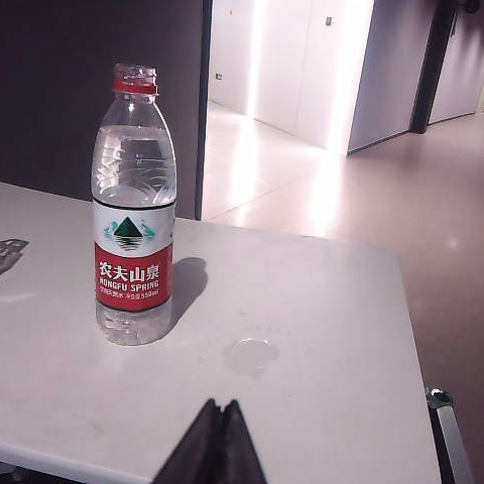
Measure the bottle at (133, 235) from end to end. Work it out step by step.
Physical size ≈ 22.5 cm
Endpoints: (133, 66), (133, 344)
Apparent size = 344 - 66 = 278 px
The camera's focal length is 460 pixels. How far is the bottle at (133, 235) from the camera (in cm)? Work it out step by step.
Depth = focal length * physical size / apparent size = 460 * 22.5 / 278 = 37.2 cm
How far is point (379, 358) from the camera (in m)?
0.426
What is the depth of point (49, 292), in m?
0.471
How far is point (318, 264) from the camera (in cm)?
60.4
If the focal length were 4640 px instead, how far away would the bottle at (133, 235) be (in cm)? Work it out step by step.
Depth = focal length * physical size / apparent size = 4640 * 22.5 / 278 = 375.5 cm
